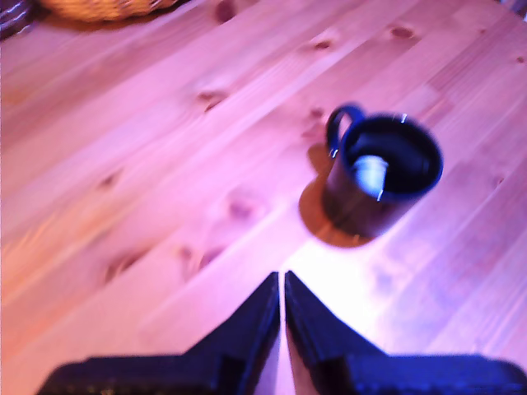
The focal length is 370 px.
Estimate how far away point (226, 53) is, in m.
0.463
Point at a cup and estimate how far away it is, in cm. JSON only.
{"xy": [387, 156], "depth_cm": 35.4}
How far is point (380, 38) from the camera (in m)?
0.486
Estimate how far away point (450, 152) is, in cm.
41.6
